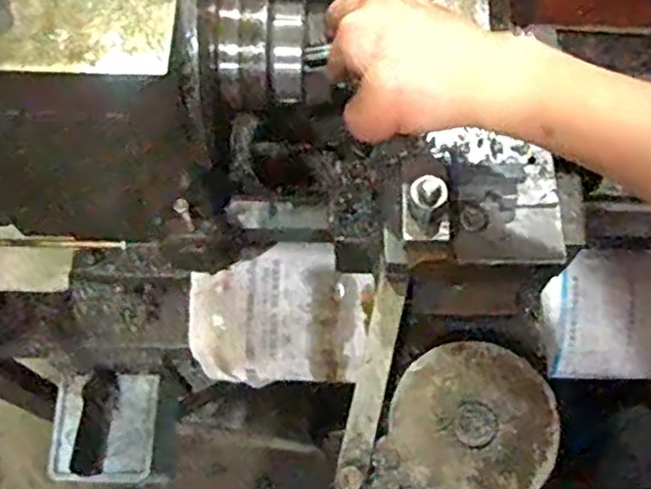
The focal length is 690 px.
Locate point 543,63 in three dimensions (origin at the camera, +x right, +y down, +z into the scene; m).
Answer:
(0.107, -0.088, 0.332)

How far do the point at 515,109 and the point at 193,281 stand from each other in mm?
343

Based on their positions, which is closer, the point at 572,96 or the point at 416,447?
the point at 572,96

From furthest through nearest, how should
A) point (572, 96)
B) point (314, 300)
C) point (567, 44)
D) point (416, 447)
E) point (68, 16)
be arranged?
point (567, 44) → point (314, 300) → point (416, 447) → point (68, 16) → point (572, 96)

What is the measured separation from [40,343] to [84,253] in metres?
0.089

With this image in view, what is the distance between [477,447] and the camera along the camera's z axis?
1.315 ft

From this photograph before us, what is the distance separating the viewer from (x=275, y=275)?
59.2 cm

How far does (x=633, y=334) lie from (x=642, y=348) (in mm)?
15

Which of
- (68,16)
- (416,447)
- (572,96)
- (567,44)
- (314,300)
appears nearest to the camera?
(572,96)

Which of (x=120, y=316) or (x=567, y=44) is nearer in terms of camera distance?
(x=120, y=316)

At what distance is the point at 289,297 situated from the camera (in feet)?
1.948

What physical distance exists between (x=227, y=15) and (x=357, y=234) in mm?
168

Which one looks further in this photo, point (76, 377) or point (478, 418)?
point (76, 377)

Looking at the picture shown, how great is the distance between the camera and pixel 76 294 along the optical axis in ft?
2.052

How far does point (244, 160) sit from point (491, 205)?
0.604ft

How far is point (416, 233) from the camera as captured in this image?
0.380 m

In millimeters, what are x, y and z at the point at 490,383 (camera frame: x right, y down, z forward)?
(100, 84, 413)

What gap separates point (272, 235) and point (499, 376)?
0.665 feet

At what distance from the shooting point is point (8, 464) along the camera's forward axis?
1284mm

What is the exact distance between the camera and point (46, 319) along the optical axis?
62.3 cm

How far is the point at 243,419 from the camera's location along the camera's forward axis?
100.5 centimetres

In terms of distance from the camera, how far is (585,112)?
1.072ft

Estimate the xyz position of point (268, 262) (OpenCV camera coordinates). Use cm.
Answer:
(-4.8, 1.5, 59.1)
